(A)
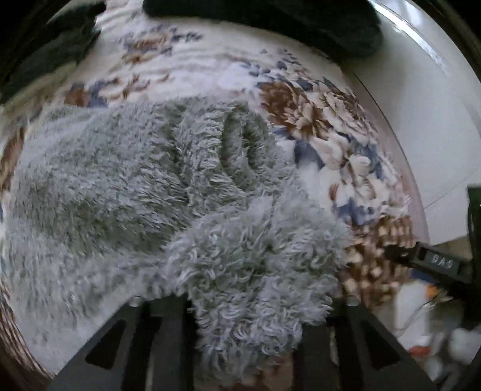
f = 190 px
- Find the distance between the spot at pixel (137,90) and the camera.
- approx. 19.4 centimeters
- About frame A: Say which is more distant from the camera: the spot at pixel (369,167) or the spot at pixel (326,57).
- the spot at pixel (326,57)
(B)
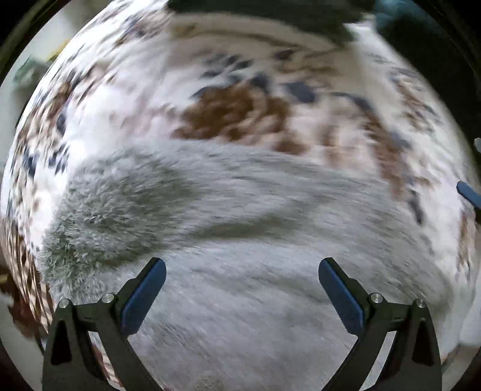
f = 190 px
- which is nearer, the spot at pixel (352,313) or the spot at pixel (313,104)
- the spot at pixel (352,313)
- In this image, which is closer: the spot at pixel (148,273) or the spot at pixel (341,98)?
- the spot at pixel (148,273)
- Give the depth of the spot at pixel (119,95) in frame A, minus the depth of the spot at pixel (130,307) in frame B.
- 12.0 centimeters
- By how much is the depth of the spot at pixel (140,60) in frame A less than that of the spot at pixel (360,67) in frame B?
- 5.8 centimeters
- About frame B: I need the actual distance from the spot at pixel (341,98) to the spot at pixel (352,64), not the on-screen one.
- approx. 14.9 centimeters
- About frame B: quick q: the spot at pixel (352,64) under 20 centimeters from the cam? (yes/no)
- no
